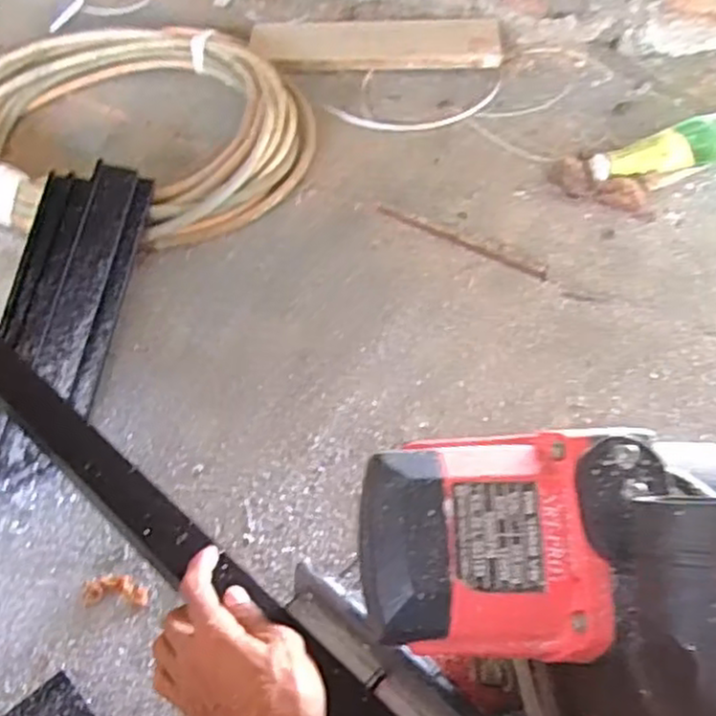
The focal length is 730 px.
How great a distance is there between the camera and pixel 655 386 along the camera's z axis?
733 millimetres

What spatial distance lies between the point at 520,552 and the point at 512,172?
68.3 centimetres

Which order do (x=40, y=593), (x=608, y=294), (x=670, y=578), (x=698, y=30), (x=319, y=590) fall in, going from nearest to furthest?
(x=670, y=578)
(x=319, y=590)
(x=40, y=593)
(x=608, y=294)
(x=698, y=30)

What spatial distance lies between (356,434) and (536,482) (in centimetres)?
35.7

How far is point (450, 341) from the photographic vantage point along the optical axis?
0.765 metres

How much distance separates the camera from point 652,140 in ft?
2.875

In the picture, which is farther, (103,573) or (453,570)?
(103,573)

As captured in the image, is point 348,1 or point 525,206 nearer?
point 525,206

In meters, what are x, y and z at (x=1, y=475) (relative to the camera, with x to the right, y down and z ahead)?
(-0.309, 0.101, 0.603)

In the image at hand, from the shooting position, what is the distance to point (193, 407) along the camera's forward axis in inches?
27.57

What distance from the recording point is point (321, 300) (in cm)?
78.7

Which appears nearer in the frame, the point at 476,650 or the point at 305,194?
the point at 476,650

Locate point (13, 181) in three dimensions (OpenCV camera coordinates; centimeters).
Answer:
(-38.6, -19.7, 80.7)

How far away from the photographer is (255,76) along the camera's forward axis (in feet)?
3.148

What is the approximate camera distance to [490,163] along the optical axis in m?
0.935

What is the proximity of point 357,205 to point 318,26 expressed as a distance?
36.4 centimetres

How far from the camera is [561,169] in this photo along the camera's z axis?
906mm

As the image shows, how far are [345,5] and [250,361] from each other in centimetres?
67.7

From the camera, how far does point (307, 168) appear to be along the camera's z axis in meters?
0.919

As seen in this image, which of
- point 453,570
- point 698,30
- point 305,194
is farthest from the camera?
point 698,30

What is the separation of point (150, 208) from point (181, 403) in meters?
0.233

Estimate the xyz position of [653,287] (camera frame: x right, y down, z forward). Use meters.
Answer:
(0.305, -0.071, 0.809)

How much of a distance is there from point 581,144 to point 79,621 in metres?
0.797
